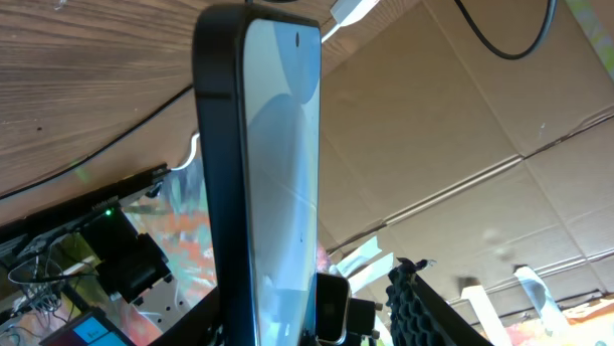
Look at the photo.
[request] Is the separation between the spot at (513, 230) and the camera under 30cm?
[reply] no
[request] How far is the spot at (73, 15) from where the picture was taken? Give it in centimeters. Number only.
[reply] 17.1
[request] Camera distance of the spot at (348, 319)? Give it in centimeters. Number only.
[reply] 21.5
[request] What's the camera's distance to the spot at (493, 253)? Give it in centimeters. Number only.
[reply] 87.3
[request] please estimate depth for the spot at (123, 120)
Give it in centimeters. Number only.
[reply] 32.4
[request] depth check: the spot at (104, 158) beyond the spot at (446, 319)?
[reply] yes
[request] Can you measure the spot at (104, 158) to the spot at (348, 319)? Give it in centimeters. Number only.
[reply] 33.5
